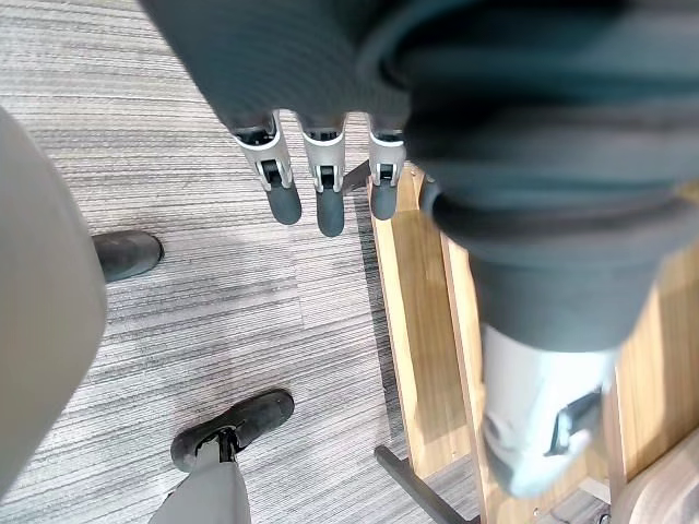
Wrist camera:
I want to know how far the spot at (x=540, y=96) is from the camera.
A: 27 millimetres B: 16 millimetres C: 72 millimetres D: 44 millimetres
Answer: D
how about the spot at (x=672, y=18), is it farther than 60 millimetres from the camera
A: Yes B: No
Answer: B
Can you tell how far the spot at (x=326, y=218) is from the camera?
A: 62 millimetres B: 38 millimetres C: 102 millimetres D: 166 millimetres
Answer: D
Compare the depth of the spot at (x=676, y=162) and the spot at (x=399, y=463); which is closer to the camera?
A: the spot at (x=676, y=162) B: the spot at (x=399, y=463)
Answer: A
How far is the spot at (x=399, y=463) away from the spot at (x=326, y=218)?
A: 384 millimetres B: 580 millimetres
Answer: B
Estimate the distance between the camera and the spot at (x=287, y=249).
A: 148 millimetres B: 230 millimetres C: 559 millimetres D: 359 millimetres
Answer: C
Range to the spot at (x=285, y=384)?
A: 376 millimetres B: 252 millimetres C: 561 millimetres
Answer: C
